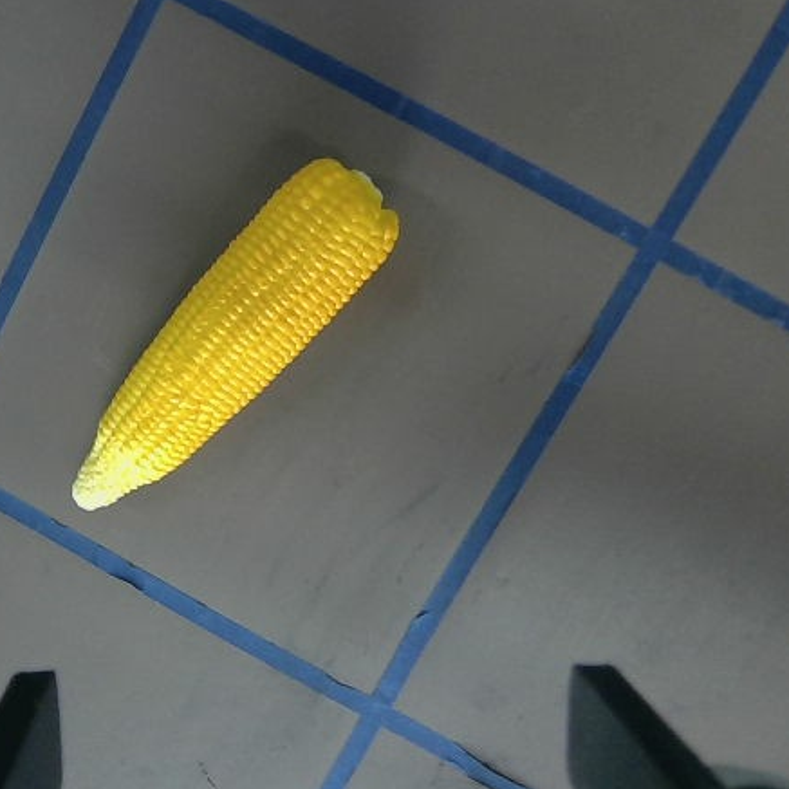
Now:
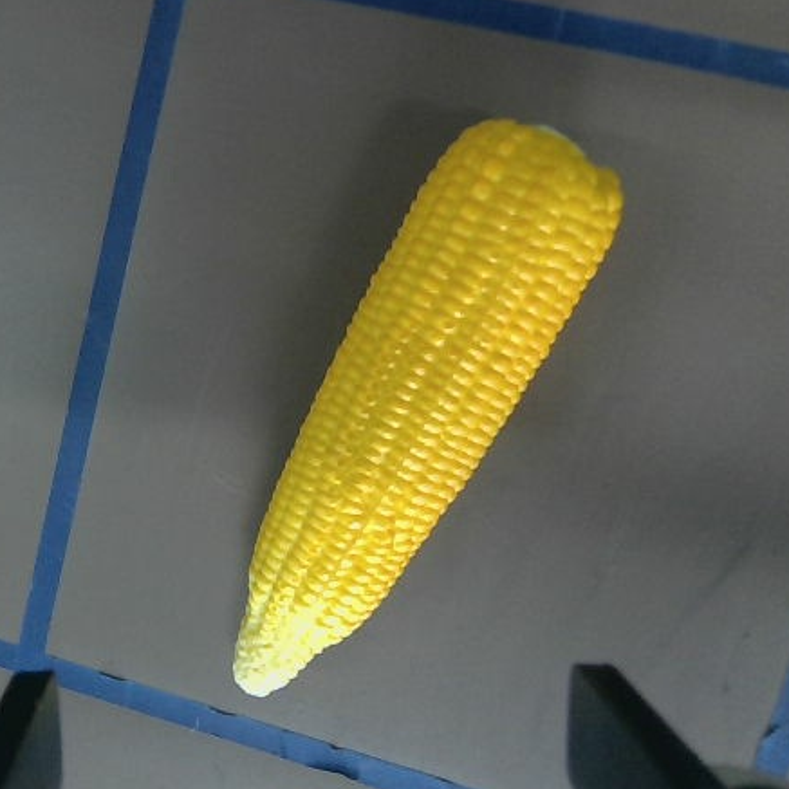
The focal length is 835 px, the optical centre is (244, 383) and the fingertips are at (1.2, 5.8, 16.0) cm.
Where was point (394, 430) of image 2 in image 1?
[214, 344]
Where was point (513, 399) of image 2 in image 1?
[298, 346]
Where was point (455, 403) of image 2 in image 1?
[257, 336]
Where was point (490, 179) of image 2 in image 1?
[312, 197]
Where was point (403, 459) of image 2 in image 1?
[215, 364]
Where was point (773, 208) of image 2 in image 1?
[504, 267]
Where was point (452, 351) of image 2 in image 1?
[262, 301]
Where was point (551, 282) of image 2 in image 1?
[335, 274]
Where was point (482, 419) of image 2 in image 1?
[273, 352]
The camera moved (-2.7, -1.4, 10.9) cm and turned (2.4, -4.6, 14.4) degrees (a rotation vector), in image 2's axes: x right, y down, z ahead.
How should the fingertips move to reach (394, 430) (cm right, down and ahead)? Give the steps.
In image 1: (214, 344)
Lens distortion: small
Without the rotation = (214, 344) rotated by (-2.4, 4.6, -14.4) degrees = (276, 379)
Shift in x = 276 - 394 = -118 px
Pixels from centre = 276 - 244 = 32 px
Depth = (focal length * move right - pixels from centre * move ahead) / shift = (835 * (-2.7) - 32 * 10.9) / (-118) = (-2254.5 - 348.8) / (-118) = -2603.3 / (-118) = 22.1 cm
Right of the camera = (x - centre x) * depth / focal length = (394 - 244) * 22.1 / 835 = 4.0 cm
Down from the camera = (y - centre y) * depth / focal length = (430 - 383) * 22.1 / 835 = 1.2 cm
Offset = (right, down, depth) - fingertips = (4.0, 1.2, 22.1) - (1.2, 5.8, 16.0) = (2.8, -4.6, 6.1) cm
Between the fingers? no
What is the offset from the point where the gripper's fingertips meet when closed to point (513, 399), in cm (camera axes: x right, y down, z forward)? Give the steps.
In image 1: (298, 346)
Lens distortion: small
Without the rotation = (298, 346) rotated by (-2.4, 4.6, -14.4) degrees = (358, 360)
Shift in x = 358 - 513 = -155 px
Pixels from centre = 358 - 244 = 114 px
Depth = (focal length * move right - pixels from centre * move ahead) / shift = (835 * (-2.7) - 114 * 10.9) / (-155) = (-2254.5 - 1242.6) / (-155) = -3497.1 / (-155) = 22.6 cm
Right of the camera = (x - centre x) * depth / focal length = (513 - 244) * 22.6 / 835 = 7.3 cm
Down from the camera = (y - centre y) * depth / focal length = (399 - 383) * 22.6 / 835 = 0.4 cm
Offset = (right, down, depth) - fingertips = (7.3, 0.4, 22.6) - (1.2, 5.8, 16.0) = (6.1, -5.4, 6.6) cm
Between the fingers? no
